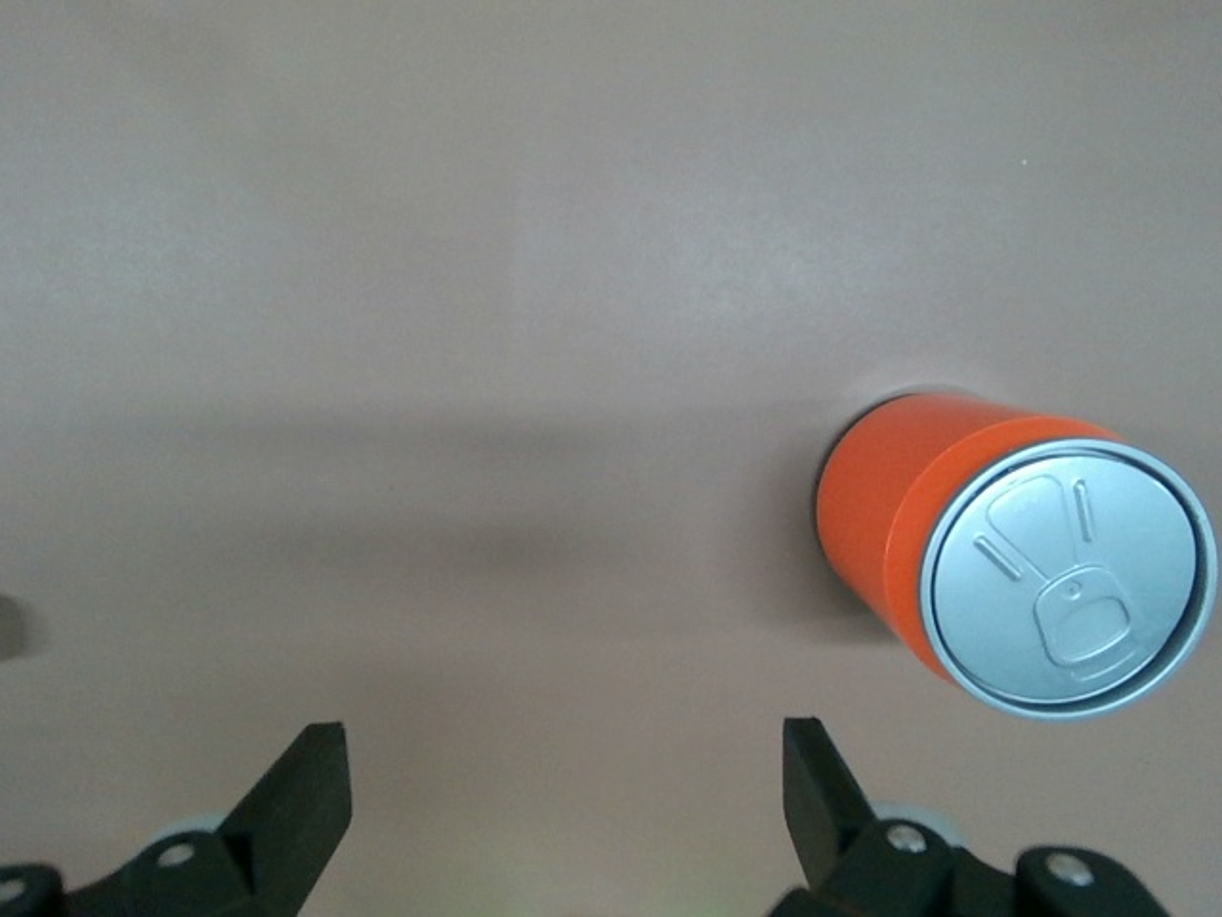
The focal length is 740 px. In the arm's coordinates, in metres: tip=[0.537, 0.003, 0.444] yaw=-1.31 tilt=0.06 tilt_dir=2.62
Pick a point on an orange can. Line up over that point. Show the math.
Orange can: at (1033, 553)
Where the gripper would land: (620, 447)
Gap right in the image ~ 0.232 m
Gap up in the image ~ -0.031 m
Image right, in the arm's axes = (cos(yaw), sin(yaw)) = (cos(-1.31), sin(-1.31)) = (0.258, -0.966)
Image up, in the arm's axes = (-sin(yaw), cos(yaw)) = (0.966, 0.258)
Move = gap right * image right + gap up * image up = 0.232 * (0.258, -0.966) + (-0.031) * (0.966, 0.258) = (0.030, -0.232) m
Target = tip + move = (0.537, 0.003) + (0.030, -0.232) = (0.567, -0.229) m
Distance to move = sqrt(0.030**2 + (-0.232)**2) = 0.234 m
Lined up before the move (within 0.02 m)? 0.234 >= 0.02, so no
